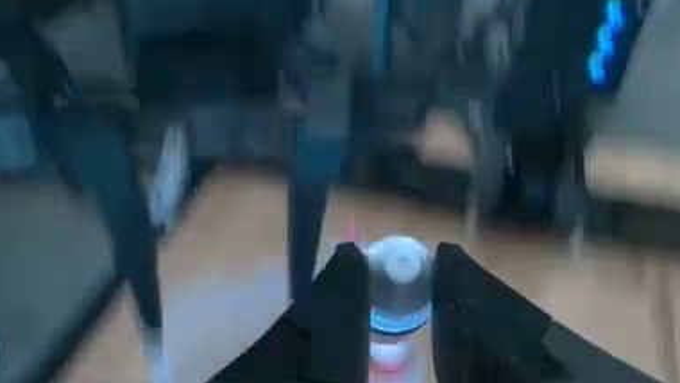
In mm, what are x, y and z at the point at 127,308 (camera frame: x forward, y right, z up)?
(526, -192, -106)

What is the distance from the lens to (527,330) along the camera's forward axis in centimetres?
7.5

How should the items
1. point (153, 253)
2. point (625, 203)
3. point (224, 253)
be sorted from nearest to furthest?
1. point (153, 253)
2. point (224, 253)
3. point (625, 203)

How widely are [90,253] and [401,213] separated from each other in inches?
53.36

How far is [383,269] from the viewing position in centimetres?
10.8

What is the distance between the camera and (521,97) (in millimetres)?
537

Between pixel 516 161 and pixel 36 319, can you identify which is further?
pixel 36 319

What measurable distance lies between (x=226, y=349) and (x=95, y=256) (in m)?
1.366

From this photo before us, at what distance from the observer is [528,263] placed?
1.921ft

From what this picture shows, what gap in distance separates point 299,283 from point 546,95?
38.6cm

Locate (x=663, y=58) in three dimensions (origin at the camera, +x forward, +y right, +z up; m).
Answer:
(3.001, 1.667, 0.688)

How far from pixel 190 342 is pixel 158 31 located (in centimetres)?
36.1

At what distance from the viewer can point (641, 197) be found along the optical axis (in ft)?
2.130

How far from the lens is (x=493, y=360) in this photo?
0.068 meters

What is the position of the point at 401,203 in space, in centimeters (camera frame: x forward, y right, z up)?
(65.6, 6.9, -1.3)

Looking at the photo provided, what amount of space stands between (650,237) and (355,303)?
2.000 ft

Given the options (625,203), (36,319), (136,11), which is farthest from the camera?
(36,319)

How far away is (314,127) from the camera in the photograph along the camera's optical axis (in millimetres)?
217

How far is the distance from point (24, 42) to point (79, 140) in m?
0.037

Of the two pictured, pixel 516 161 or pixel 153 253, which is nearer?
pixel 153 253

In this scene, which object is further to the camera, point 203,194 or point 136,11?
point 203,194

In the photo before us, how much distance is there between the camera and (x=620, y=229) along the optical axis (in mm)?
609

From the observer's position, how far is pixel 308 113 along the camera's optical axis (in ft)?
0.724
